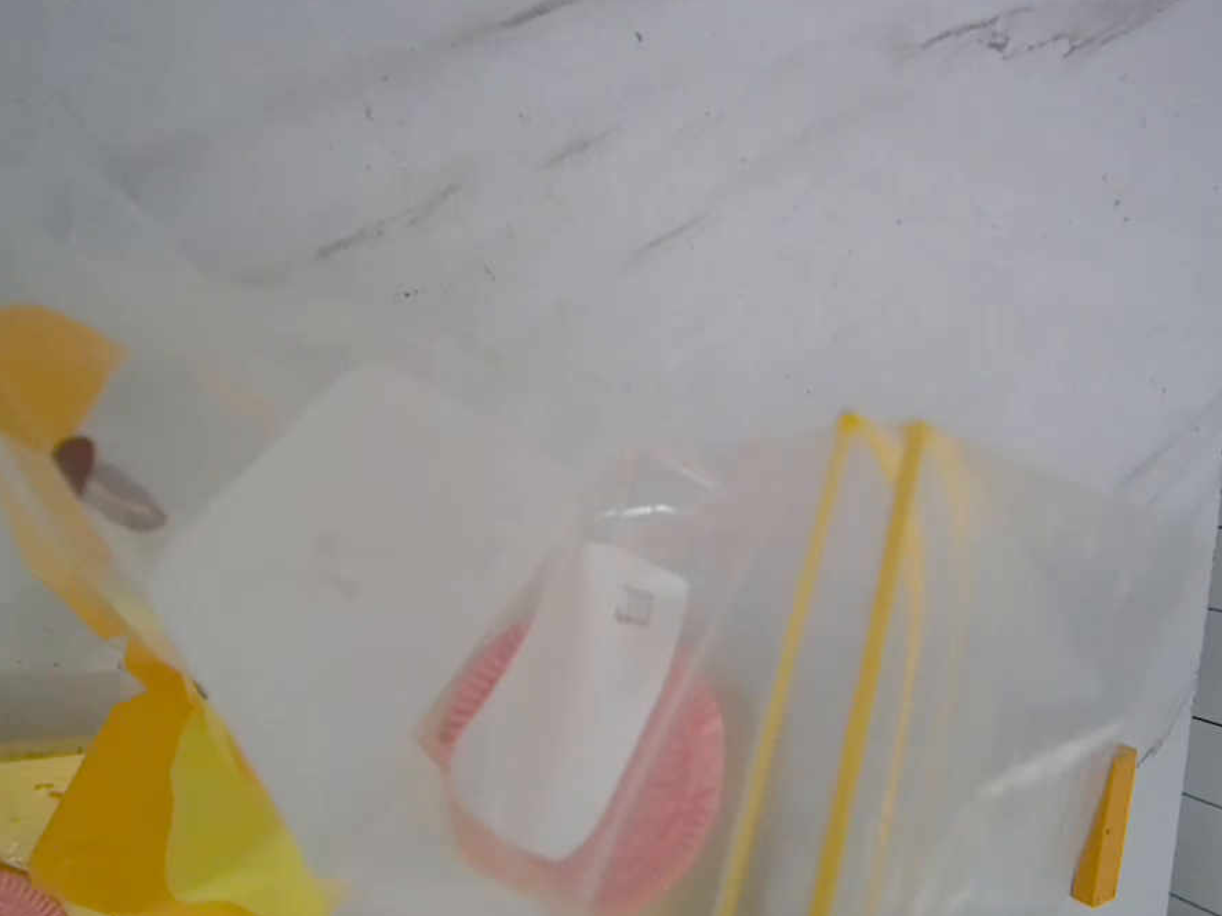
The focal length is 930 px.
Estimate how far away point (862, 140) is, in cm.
36.0
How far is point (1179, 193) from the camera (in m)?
0.53
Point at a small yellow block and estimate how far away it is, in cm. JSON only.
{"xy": [1099, 872], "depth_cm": 57.5}
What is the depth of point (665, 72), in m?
0.30
